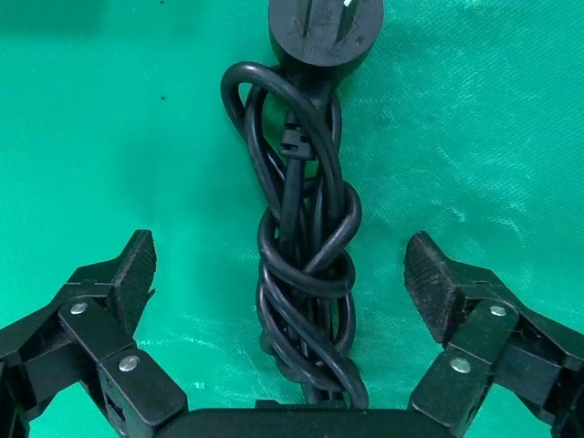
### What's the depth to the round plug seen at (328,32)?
I'd estimate 118 mm.

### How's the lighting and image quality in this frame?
Bright, some glare, slightly soft

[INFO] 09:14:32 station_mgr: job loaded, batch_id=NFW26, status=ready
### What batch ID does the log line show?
NFW26

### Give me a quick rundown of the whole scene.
A bundled black power cord with its plug at the top lies on a shiny green surface. Two open black gripper jaws come in from the lower left and lower right, on either side of the cord.

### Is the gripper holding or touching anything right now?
No, the jaws are open and nothing is gripped between them.

